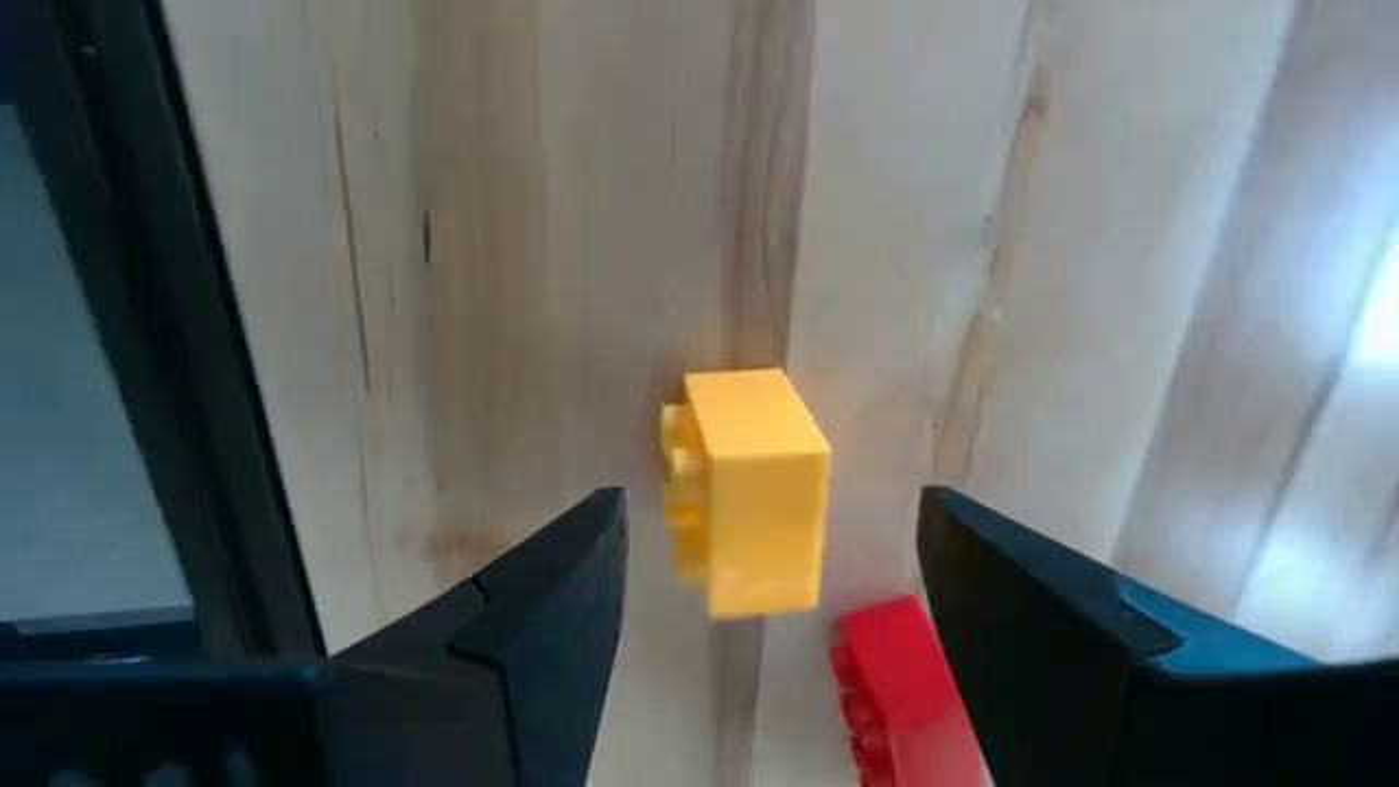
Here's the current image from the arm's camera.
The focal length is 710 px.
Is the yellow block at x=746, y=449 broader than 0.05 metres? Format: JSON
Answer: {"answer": false}
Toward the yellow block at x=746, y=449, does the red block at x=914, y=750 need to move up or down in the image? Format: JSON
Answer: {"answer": "up"}
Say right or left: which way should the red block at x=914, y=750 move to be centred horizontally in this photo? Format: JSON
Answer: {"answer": "left"}
